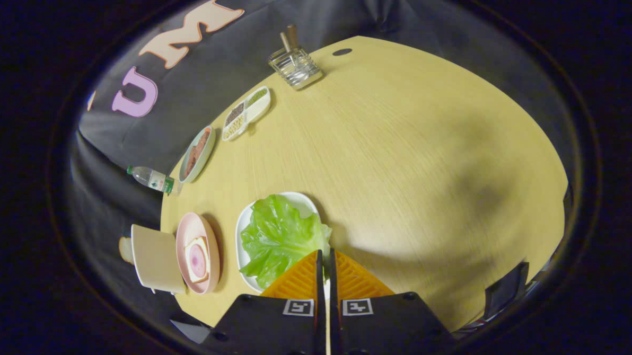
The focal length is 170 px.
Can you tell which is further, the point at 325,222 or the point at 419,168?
the point at 325,222

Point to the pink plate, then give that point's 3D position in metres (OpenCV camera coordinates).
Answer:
[186,231], at (-0.314, 0.142, 0.311)

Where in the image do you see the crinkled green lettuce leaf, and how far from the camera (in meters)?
[278, 238], 0.177 meters

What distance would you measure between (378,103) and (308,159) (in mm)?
138

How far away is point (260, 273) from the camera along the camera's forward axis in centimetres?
16.5

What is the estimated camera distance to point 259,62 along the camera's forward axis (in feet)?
1.643

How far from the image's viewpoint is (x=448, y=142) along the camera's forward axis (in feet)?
0.468

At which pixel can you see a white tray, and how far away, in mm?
[304,201], 197 mm

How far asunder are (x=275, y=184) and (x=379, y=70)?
30.0cm

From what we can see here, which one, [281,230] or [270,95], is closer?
[281,230]

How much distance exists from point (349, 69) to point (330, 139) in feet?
0.718

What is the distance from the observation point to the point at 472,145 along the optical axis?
0.410 ft

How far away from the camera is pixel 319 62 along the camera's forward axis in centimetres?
37.7

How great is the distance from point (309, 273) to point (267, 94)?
43.1cm

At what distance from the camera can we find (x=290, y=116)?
11.98 inches

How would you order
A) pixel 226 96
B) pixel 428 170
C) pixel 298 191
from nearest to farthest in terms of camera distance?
pixel 428 170 < pixel 298 191 < pixel 226 96

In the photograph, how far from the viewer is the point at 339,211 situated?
0.177 meters

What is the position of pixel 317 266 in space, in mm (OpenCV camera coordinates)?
(0, 74, 111)

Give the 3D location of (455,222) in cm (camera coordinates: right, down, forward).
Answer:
(12.1, 4.4, 11.1)

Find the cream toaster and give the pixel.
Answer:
(154, 258)

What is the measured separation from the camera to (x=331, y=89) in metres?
0.286
